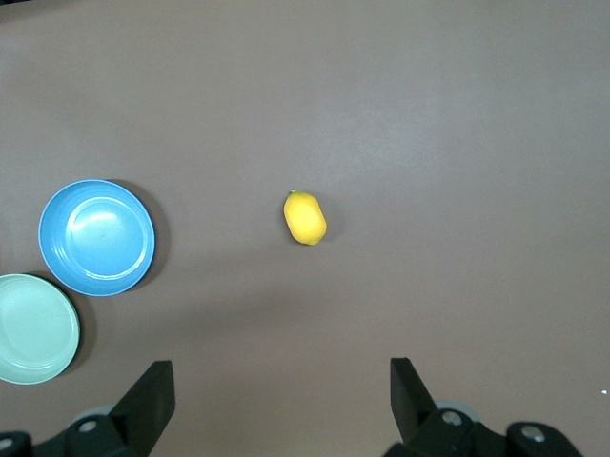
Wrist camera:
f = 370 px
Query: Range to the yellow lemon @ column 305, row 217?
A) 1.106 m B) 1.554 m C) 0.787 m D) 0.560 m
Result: D)
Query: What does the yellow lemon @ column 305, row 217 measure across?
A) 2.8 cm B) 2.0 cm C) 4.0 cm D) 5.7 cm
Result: D)
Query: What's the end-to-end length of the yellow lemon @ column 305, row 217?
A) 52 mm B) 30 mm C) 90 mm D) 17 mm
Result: C)
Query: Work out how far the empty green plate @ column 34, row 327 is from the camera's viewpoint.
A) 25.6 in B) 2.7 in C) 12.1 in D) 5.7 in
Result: A)
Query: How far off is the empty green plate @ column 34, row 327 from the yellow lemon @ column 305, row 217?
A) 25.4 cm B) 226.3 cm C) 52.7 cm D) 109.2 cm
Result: C)
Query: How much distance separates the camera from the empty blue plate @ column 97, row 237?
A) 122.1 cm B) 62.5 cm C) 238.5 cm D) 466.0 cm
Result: B)
